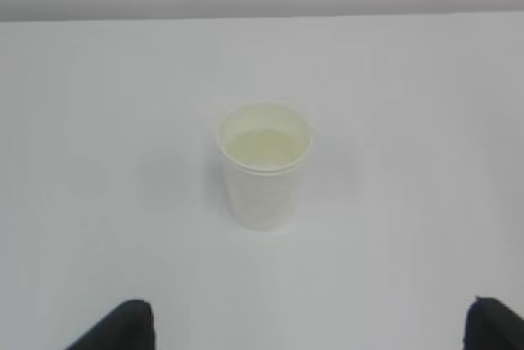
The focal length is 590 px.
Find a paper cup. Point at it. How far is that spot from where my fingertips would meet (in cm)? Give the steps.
Where the fingertips would meet: at (310, 344), depth ≈ 12.0 cm
Paper cup: at (265, 139), depth ≈ 45.4 cm
Forward = object depth − fingertip depth = 45.4 − 12.0 = 33.4 cm
Right of the fingertips ≈ -2.8 cm
Down from the fingertips ≈ -6.8 cm
Straight-line distance = √(forward² + right² + down²) = √(33.4² + (-2.8)² + (-6.8)²) = 34.2 cm
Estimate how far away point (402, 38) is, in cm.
63.9
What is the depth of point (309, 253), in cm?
45.6
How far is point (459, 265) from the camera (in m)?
0.452
